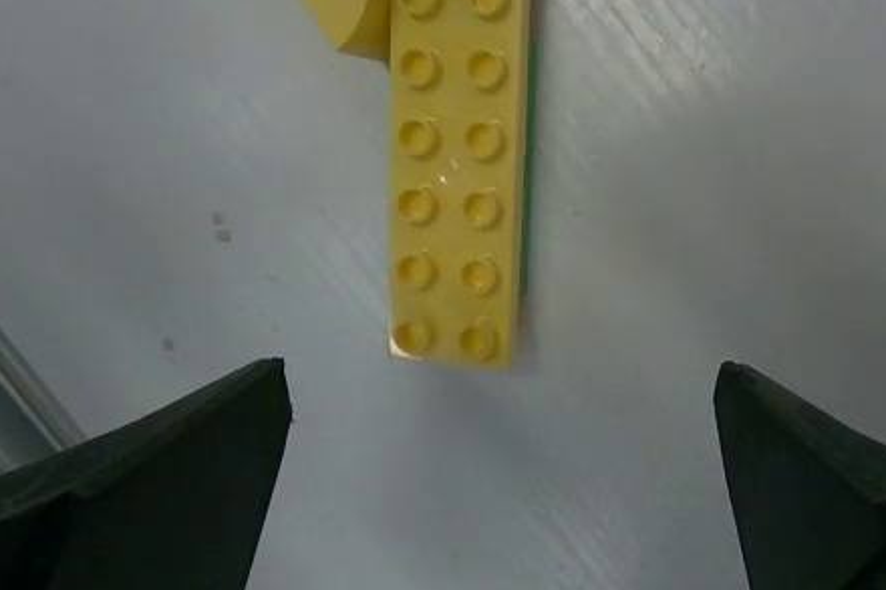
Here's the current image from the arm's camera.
Measured sideways from the fingers, the position of the yellow brick at pixel (460,17) is 1 centimeter to the left.
The along-axis distance from the fingertips to the yellow brick at pixel (460,17) works out to 8 centimeters.
